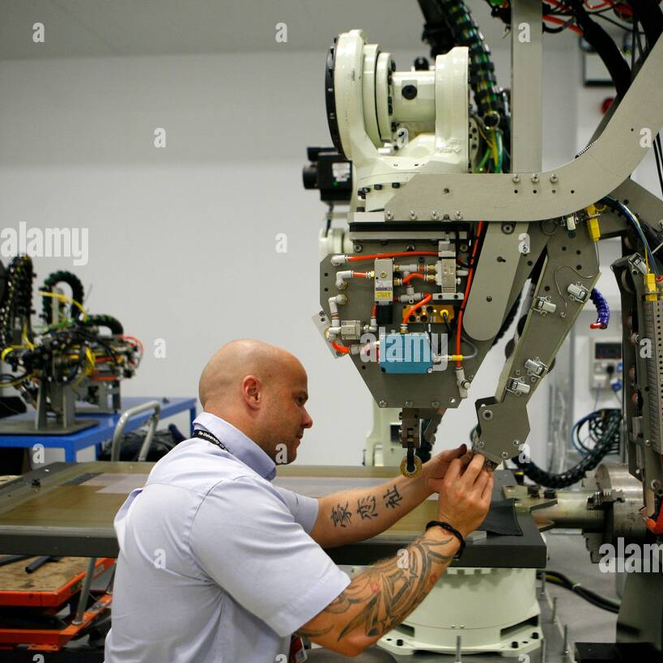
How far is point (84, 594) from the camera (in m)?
2.707
